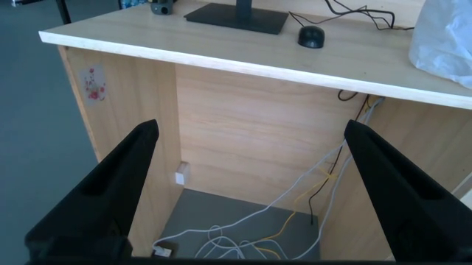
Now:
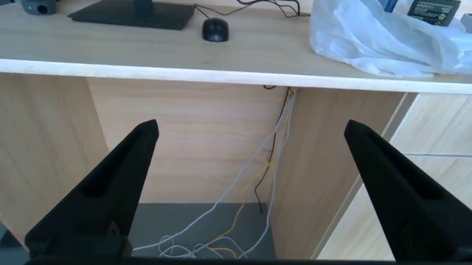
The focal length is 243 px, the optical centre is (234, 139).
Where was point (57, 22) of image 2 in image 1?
[174, 21]
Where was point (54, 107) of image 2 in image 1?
[151, 92]
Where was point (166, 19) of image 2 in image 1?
[263, 24]
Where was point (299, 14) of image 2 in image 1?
[391, 27]
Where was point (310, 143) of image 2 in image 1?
hidden
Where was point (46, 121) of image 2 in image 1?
[143, 103]
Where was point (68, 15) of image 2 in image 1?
[184, 16]
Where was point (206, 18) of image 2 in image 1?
[301, 25]
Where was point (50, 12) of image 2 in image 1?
[169, 13]
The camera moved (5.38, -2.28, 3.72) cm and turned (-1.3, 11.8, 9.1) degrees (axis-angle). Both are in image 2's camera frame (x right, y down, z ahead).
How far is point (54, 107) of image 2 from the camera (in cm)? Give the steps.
In image 1: (151, 92)
Lens distortion: small
Corrected for the turn = (151, 92) rotated by (1.3, -11.8, -9.1) degrees = (82, 101)
Disparity in x = 82 - 54 = 28 px
Pixels from centre = 82 - 234 = -152 px
Depth = (focal length × move right - pixels from centre × move ahead) / disparity = (243 × 5.38 - (-152) × 3.72) / 28 = (1307.34 - (-565.44)) / 28 = 1872.78 / 28 = 66.9 cm
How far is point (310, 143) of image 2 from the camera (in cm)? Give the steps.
In image 1: hidden, so can't triangulate
Depth by eye ≈ 75.0 cm
